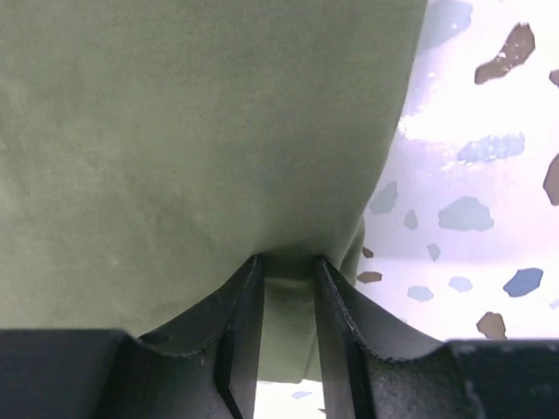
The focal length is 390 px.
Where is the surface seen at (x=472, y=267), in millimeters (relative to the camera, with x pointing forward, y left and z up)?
(152, -76, -23)

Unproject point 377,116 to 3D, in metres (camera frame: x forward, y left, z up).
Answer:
(0.123, -0.031, 0.029)

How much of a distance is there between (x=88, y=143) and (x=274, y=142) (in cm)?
6.5

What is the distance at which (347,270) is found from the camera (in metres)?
0.160

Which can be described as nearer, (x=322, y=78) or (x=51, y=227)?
(x=322, y=78)

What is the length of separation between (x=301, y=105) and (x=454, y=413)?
0.352 feet

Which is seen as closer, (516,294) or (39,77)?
(39,77)

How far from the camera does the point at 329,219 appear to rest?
0.139 m

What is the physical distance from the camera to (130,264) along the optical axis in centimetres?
15.9

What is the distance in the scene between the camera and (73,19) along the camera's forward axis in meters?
0.121

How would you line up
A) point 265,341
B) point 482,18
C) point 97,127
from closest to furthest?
point 482,18
point 97,127
point 265,341

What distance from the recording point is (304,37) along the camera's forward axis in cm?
11.6

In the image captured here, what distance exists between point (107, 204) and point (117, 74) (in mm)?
47

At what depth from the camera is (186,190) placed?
0.469 feet

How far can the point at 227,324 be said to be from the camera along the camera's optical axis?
0.271 ft

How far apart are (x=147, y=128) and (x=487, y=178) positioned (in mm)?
118

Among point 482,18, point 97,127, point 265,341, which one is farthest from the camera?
point 265,341

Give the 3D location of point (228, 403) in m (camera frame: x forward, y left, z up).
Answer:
(0.065, 0.009, -0.032)

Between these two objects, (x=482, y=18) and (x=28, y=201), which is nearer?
(x=482, y=18)

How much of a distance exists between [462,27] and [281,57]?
0.054 metres

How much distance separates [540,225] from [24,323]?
0.720 ft

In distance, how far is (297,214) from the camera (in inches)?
5.44

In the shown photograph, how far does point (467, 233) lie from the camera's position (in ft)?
0.476
